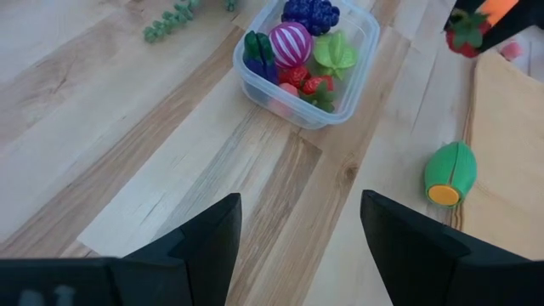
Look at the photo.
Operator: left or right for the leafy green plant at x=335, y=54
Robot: right
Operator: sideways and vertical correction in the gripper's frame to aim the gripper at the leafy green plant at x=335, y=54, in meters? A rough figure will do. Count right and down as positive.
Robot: 0.05, -0.06
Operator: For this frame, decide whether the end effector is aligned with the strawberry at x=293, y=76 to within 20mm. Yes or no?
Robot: No
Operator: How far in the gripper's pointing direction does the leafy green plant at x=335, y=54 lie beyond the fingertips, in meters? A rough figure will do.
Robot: 0.21
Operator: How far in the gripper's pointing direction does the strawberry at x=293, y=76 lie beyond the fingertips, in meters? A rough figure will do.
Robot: 0.20
